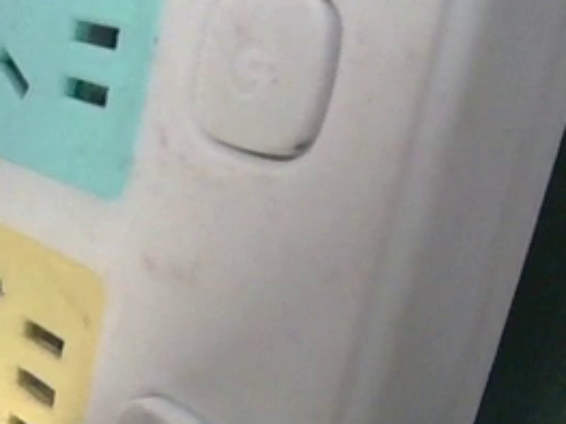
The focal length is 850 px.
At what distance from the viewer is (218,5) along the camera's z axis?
81 mm

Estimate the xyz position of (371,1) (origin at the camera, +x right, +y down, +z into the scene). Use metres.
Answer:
(0.007, -0.017, 0.071)

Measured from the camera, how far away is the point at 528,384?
91 mm

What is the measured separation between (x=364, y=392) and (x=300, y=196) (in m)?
0.02

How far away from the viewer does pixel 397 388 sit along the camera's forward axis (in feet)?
0.25

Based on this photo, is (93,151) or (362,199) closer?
(362,199)

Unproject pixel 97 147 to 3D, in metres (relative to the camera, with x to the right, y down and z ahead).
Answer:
(-0.020, -0.007, 0.092)

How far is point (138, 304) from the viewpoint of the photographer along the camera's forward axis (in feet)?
0.29

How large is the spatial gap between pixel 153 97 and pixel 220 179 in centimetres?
1.3

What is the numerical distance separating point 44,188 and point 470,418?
0.05m

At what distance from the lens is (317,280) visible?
2.92 inches

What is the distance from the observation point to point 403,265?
72 mm

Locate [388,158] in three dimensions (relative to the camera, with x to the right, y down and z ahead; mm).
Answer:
(8, -4, 70)

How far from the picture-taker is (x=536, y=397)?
9.1 centimetres

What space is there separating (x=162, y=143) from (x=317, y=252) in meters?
0.02

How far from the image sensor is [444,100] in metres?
0.07

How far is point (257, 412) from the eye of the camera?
7.8 cm
